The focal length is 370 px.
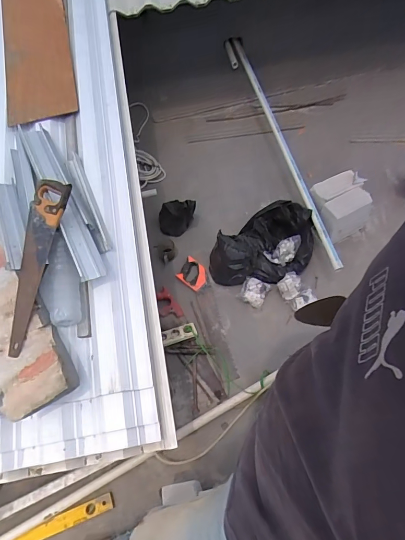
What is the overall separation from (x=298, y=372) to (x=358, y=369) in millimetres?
129

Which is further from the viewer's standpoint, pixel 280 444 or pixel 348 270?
pixel 348 270

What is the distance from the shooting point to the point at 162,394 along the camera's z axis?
3.387ft

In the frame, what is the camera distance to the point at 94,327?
1063 mm

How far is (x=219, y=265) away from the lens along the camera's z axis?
1.539 meters

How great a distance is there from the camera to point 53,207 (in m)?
1.057

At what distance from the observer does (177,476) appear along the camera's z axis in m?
1.243

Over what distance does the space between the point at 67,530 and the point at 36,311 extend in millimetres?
712

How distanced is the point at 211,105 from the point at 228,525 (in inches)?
79.83

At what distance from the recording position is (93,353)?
104.5 cm

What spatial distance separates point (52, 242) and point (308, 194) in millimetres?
990

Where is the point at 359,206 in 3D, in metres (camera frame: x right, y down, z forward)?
(0.621, -0.252, 1.461)

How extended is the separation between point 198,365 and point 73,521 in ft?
2.064

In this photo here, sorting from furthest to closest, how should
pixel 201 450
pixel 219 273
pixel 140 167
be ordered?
pixel 140 167, pixel 219 273, pixel 201 450

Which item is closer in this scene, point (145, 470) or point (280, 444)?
point (280, 444)

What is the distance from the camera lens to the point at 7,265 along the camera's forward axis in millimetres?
1031

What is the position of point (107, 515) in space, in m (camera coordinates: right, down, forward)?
(-0.303, 0.782, 1.179)

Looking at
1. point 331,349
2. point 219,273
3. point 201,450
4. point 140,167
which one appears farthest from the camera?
point 140,167

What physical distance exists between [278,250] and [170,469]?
90.9cm

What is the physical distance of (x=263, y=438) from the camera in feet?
1.314

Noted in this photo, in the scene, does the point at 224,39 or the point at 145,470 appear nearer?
the point at 145,470

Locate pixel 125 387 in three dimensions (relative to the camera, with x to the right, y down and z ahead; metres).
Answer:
(-0.211, 0.322, 1.013)

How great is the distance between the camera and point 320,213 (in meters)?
1.484
